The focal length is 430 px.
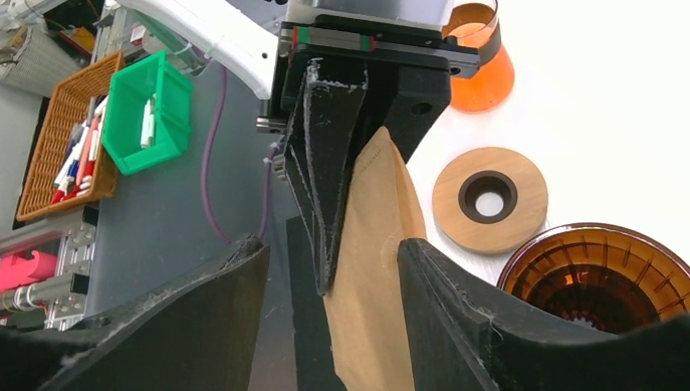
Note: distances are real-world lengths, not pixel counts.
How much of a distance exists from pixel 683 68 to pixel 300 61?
49.3 cm

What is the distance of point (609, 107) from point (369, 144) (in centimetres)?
42.1

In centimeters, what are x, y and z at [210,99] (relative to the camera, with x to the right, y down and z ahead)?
(-23.5, -16.8, 74.9)

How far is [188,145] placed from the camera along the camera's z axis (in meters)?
0.725

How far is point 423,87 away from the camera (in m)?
0.160

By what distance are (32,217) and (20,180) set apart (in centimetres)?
184.6

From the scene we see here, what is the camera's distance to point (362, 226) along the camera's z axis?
18.3 cm

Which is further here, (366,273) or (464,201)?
(464,201)

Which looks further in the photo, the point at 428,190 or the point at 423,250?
the point at 428,190

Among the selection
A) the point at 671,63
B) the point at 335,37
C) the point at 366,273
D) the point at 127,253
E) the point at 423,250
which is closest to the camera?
the point at 423,250

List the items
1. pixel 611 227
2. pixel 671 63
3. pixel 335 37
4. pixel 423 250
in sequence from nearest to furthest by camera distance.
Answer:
pixel 423 250
pixel 335 37
pixel 611 227
pixel 671 63

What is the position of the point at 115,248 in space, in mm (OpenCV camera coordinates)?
(-378, 88, 704)

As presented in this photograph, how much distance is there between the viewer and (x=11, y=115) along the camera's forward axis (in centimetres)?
224.8

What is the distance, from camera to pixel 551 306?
29.8 centimetres

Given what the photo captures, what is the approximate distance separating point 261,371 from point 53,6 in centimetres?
118.8

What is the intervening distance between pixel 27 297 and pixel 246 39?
1.969ft

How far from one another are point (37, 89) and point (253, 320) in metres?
2.842

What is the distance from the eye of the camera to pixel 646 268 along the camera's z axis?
24.5cm

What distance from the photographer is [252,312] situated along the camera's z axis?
0.130 meters

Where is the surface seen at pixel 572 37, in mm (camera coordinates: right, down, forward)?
(279, -193, 526)

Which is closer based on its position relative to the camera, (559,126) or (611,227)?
(611,227)

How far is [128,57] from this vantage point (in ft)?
2.932

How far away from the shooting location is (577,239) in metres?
0.259
